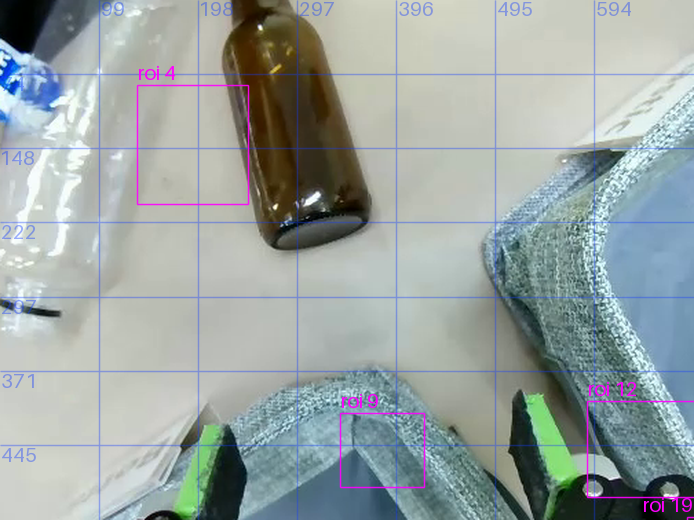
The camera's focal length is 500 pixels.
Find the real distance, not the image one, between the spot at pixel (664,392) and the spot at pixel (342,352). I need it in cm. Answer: 16.3
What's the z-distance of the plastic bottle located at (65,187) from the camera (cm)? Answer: 23.1
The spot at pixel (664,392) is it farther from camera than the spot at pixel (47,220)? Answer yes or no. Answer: No
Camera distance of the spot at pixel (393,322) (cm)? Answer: 25.2
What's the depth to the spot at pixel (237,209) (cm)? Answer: 27.4
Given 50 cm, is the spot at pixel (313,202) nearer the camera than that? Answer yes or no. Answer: Yes
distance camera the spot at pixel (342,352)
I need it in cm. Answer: 25.3
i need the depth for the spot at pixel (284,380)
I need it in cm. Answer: 25.6
